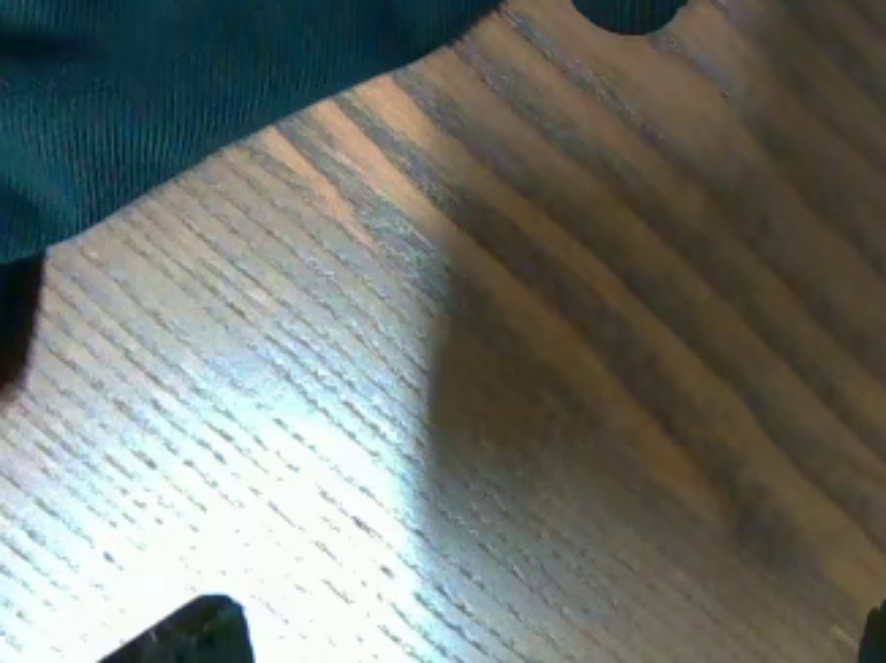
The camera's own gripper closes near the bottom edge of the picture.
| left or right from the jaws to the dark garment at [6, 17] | Left. |
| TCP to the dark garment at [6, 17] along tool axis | 2 in. |
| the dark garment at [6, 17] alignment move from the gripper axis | 3 in to the left; 2 in up. |
